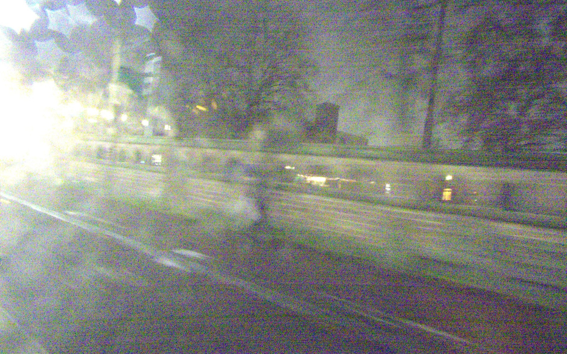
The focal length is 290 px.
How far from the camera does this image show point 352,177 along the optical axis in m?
6.30

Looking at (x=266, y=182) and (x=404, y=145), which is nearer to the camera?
(x=404, y=145)

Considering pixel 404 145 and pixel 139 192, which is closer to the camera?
pixel 404 145

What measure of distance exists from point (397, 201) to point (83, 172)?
12318 millimetres

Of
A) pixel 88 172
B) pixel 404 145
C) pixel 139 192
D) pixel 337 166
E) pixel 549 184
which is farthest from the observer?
pixel 88 172

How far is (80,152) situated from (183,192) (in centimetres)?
710

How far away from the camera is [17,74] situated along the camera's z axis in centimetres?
2651

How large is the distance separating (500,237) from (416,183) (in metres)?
1.53

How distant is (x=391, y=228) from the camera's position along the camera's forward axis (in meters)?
5.60

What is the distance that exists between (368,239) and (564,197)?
10.1 ft

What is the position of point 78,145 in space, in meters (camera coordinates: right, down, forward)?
(-8.92, -1.64, 12.62)

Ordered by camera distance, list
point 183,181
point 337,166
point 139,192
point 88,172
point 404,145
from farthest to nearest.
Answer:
point 88,172 > point 139,192 > point 183,181 > point 337,166 > point 404,145

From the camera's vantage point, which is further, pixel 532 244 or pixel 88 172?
pixel 88 172

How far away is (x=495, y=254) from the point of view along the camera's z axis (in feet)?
15.8

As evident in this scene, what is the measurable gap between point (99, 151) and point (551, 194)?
1373 centimetres

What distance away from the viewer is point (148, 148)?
9.91 metres

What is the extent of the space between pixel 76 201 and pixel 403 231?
9.97 meters

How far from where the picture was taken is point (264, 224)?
6.46 metres

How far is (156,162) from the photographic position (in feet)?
32.3

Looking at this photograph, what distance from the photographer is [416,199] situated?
5.52 m

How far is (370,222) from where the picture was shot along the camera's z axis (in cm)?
586

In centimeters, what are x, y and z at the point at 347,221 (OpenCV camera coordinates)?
(132, 73, 612)

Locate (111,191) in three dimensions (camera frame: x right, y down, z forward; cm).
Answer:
(-647, 22, 1090)
